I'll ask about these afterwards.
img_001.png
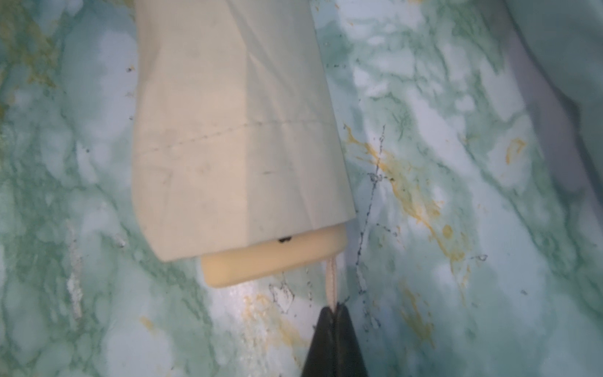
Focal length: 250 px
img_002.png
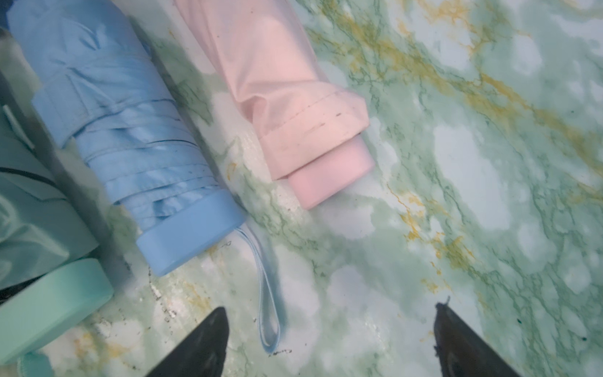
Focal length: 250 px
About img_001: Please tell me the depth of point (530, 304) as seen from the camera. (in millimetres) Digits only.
95
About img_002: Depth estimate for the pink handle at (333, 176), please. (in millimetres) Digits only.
145
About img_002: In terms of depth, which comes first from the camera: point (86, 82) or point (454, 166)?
point (86, 82)
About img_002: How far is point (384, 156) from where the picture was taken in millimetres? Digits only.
176
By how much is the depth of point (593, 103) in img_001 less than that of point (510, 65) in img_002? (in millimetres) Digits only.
108
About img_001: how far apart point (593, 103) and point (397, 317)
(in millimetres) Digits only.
104
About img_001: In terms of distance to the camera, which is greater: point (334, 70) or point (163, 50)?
point (334, 70)
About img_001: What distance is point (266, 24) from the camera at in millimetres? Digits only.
85
